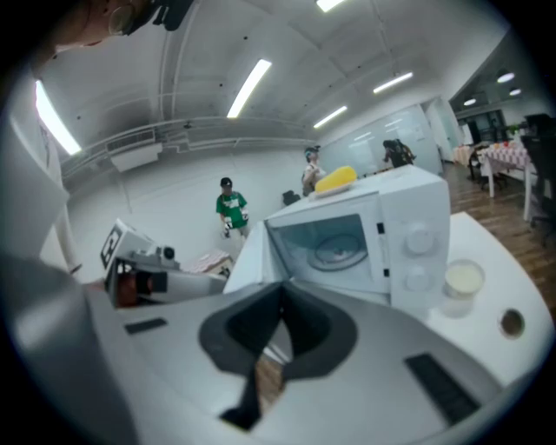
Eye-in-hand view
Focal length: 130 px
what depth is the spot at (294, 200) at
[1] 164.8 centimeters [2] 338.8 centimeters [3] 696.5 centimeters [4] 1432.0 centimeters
2
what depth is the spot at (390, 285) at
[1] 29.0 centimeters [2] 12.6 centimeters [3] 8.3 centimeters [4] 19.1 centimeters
4
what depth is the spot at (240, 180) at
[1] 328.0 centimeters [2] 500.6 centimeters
1
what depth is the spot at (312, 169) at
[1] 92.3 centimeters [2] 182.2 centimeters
2
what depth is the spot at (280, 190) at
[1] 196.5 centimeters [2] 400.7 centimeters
2
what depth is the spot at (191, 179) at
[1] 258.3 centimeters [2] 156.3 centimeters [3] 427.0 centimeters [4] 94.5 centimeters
1
